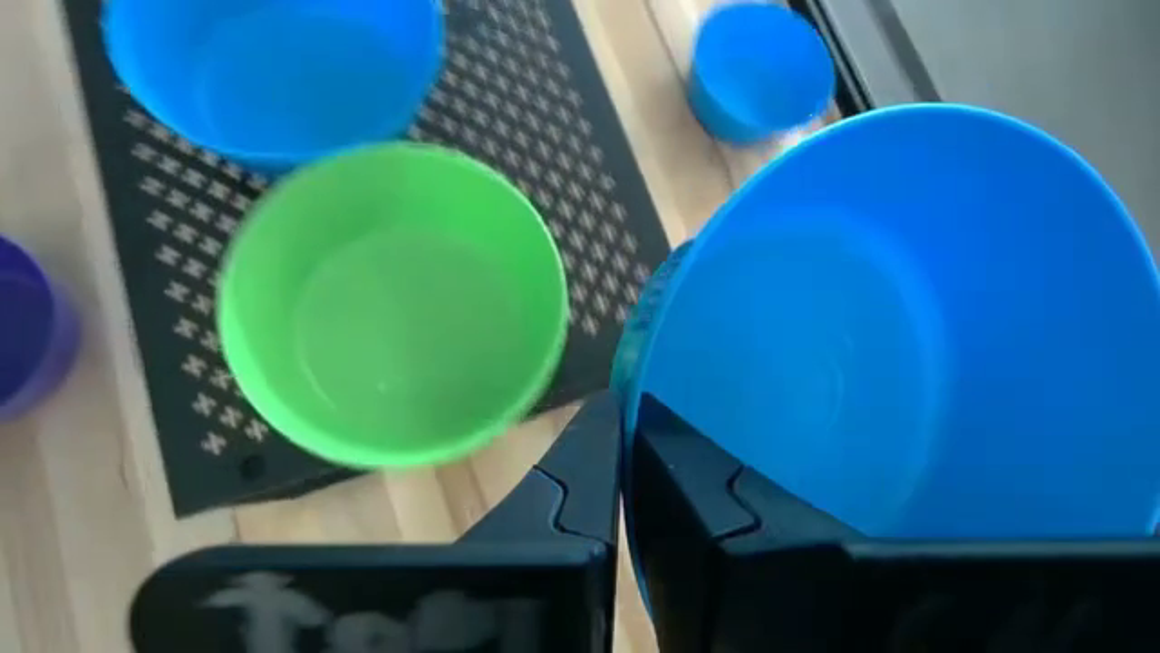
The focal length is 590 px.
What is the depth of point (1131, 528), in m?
0.120
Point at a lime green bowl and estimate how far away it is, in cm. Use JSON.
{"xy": [392, 292], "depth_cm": 24.6}
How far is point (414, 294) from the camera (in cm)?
24.8
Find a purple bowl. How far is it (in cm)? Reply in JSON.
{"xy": [38, 314], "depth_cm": 35.5}
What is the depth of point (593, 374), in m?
0.261
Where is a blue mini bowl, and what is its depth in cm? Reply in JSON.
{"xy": [763, 66], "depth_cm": 49.7}
